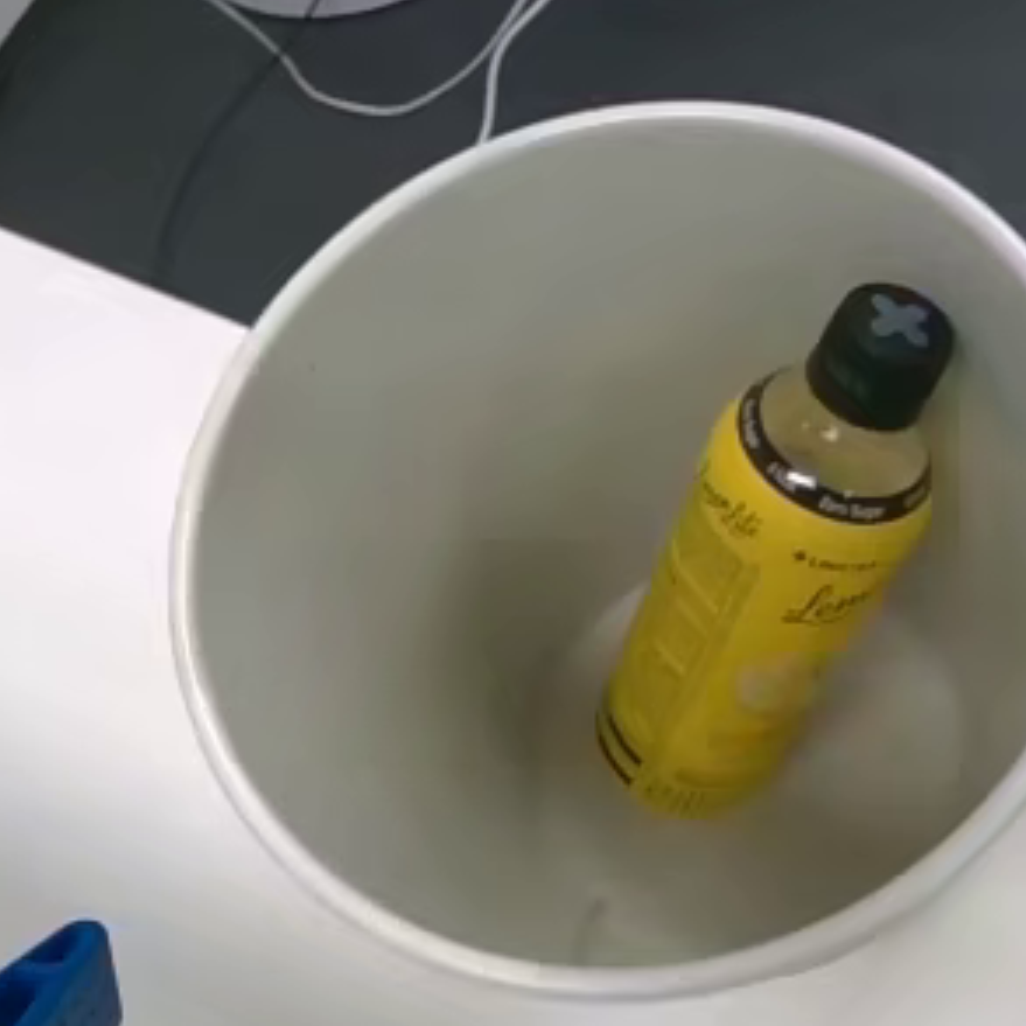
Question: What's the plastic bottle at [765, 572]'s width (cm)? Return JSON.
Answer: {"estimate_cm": 5.9}

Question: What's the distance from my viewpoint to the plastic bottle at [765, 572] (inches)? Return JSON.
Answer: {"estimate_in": 14.3}

